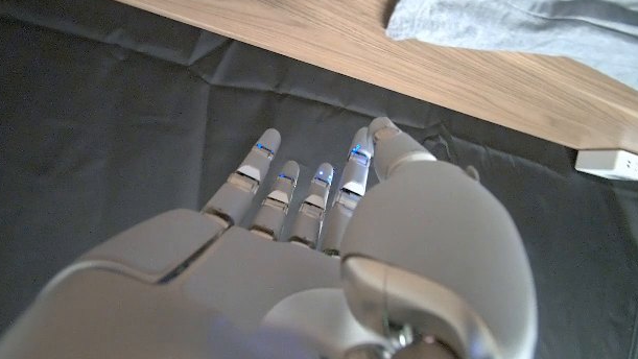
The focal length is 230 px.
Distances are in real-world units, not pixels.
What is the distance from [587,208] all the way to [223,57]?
88.1cm

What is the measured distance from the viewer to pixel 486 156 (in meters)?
0.469

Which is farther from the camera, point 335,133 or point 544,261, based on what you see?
point 544,261

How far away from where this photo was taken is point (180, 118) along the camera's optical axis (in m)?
0.311

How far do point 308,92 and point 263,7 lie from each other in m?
0.125

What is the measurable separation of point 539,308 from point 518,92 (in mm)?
501

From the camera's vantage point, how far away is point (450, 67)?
295 millimetres

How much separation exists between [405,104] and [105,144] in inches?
17.34

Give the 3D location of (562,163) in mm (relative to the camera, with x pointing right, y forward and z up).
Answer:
(577, 548, 35)

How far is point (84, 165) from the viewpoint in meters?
0.288

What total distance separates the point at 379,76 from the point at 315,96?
0.101 meters

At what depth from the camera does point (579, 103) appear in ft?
1.084

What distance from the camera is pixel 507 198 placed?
1.626 feet

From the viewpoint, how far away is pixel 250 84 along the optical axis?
13.09 inches

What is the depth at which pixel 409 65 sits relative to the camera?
0.308m

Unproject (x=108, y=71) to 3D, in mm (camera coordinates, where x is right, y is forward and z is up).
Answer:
(-259, 288, 122)

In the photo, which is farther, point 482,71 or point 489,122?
point 489,122

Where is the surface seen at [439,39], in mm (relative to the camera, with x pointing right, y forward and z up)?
(108, 210, 116)

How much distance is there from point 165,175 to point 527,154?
27.35 inches

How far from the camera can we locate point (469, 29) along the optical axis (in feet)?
0.633

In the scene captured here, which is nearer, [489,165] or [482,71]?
[482,71]
